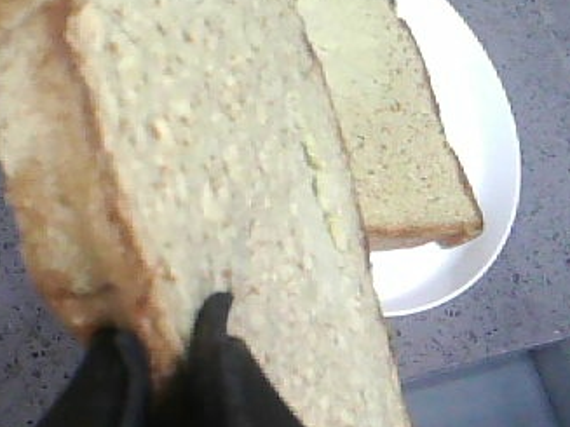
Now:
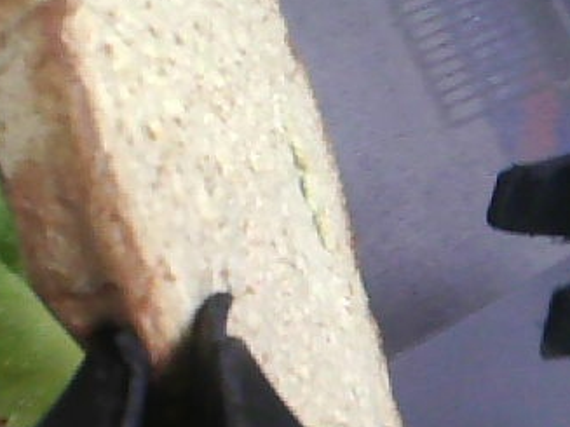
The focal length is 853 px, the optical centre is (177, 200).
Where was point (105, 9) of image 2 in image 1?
moved
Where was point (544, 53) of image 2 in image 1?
out of view
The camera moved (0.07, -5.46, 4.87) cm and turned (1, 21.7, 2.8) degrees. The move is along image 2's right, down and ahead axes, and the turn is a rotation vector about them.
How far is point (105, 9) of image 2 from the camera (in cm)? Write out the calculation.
Match in image 1: it moved, so can't triangulate
Depth ≈ 11.7 cm
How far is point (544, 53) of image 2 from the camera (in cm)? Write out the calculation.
Match in image 1: out of view, so can't triangulate
Depth ≈ 84.9 cm
